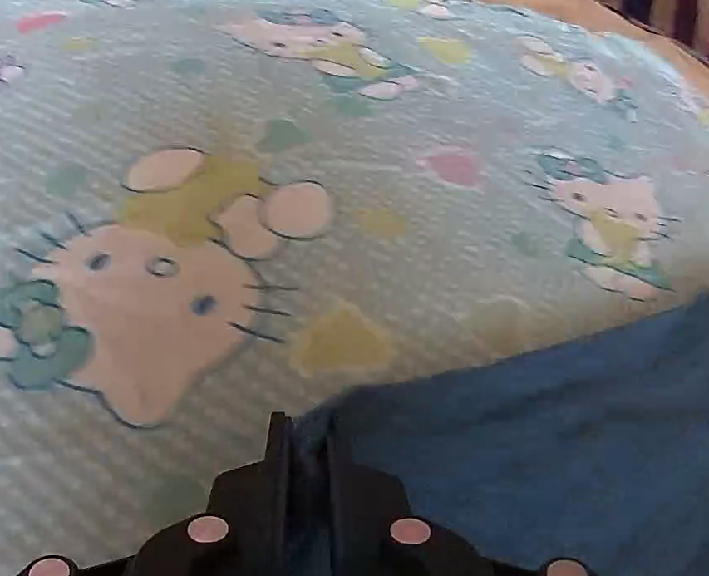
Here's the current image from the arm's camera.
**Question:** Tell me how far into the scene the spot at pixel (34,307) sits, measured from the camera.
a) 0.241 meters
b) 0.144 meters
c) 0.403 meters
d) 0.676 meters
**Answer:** b

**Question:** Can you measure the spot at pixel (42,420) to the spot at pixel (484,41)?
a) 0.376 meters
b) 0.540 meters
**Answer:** a

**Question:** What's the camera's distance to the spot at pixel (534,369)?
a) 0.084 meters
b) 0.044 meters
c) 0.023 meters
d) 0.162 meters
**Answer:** d

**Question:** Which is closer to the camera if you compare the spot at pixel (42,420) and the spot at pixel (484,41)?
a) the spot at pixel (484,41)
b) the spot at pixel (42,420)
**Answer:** b

